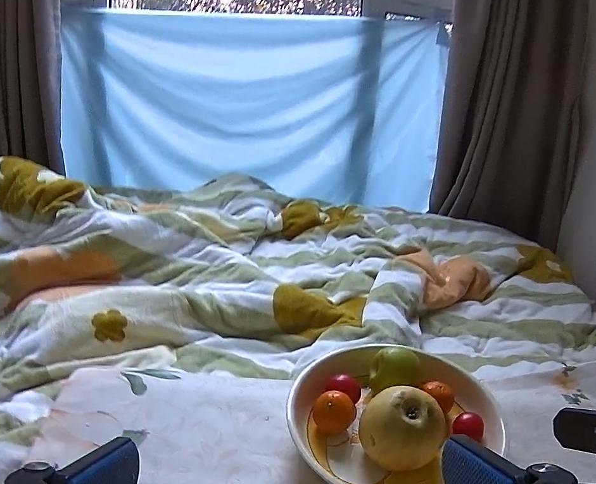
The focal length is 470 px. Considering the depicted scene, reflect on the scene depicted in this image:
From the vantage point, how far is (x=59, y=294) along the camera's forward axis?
0.81 meters

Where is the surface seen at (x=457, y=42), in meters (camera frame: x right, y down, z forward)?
(0.471, -0.621, 1.281)

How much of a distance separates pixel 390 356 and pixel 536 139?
124.9cm

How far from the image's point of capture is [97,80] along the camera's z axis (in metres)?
1.45

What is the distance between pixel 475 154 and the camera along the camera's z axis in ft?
4.56

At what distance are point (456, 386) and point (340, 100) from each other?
1250mm

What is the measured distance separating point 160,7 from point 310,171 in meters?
0.76

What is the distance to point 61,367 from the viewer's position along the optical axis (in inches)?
26.90

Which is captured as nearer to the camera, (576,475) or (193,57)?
(576,475)

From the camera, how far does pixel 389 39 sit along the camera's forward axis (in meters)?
1.43

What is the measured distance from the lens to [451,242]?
3.991ft

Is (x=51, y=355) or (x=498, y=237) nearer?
(x=51, y=355)

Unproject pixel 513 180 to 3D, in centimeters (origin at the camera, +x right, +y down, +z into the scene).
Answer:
(70.0, -22.6, 143.4)

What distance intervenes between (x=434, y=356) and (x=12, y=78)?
143.2 centimetres

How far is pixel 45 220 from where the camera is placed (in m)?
0.97

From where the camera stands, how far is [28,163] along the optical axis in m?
1.06

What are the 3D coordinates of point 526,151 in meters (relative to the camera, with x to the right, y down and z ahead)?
(0.727, -0.318, 1.386)

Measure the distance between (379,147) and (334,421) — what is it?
132.5cm

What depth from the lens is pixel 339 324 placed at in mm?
794

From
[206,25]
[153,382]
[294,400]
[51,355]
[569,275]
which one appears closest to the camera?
[294,400]

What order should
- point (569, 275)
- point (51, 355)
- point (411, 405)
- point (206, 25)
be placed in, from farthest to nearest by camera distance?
1. point (206, 25)
2. point (569, 275)
3. point (51, 355)
4. point (411, 405)

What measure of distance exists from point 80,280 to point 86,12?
39.73 inches

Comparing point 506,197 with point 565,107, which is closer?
point 565,107
